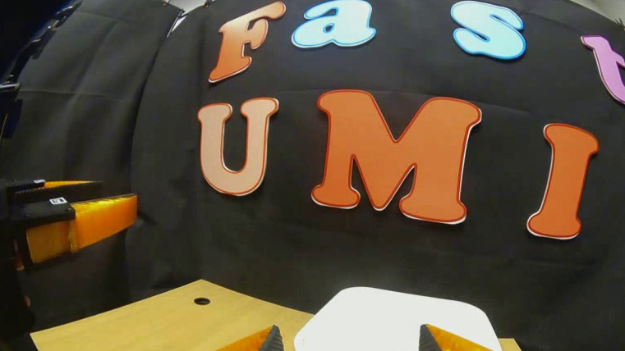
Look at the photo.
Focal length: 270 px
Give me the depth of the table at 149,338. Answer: 16.3 in
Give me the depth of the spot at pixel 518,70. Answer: 15.3 in
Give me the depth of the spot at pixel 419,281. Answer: 20.1 in
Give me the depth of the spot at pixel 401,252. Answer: 20.5 in
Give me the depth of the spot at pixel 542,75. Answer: 14.3 in
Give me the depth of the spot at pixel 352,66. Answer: 21.0 in
